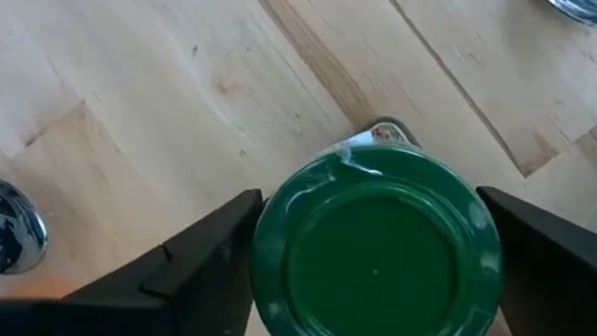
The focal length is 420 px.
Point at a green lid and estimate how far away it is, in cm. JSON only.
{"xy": [375, 266], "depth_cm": 7.3}
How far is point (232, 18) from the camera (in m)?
0.18
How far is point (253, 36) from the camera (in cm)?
17.9
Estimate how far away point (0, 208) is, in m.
0.17
